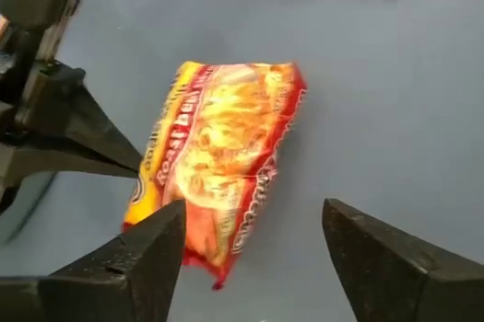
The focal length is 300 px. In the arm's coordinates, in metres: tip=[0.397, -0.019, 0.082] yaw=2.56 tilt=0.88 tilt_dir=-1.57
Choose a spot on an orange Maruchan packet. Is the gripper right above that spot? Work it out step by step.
Orange Maruchan packet: at (231, 102)
Where the gripper would land: (328, 233)
Offset right in the picture ≈ -0.028 m
Offset up in the picture ≈ 0.066 m
Picture right, in the arm's axes = (cos(yaw), sin(yaw)) = (cos(2.56), sin(2.56)) = (-0.836, 0.549)
Picture up, in the arm's axes = (-sin(yaw), cos(yaw)) = (-0.549, -0.836)
Move = offset right * picture right + offset up * picture up = -0.028 * (-0.836, 0.549) + 0.066 * (-0.549, -0.836) = (-0.013, -0.071) m
Target = tip + move = (0.397, -0.019) + (-0.013, -0.071) = (0.384, -0.090) m
Length of the move = sqrt((-0.013)^2 + (-0.071)^2) = 0.072 m
Lined up (within 0.02 m)? 0.072 >= 0.02, so no
